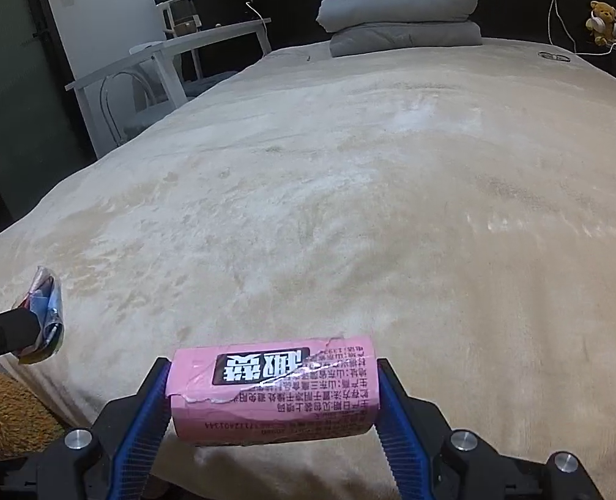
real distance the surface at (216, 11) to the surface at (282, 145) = 1883 mm
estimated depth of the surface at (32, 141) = 1255 mm
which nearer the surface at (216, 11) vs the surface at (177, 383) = the surface at (177, 383)
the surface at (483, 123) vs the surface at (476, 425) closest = the surface at (476, 425)
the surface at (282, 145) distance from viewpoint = 504 mm
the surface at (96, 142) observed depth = 1445 mm
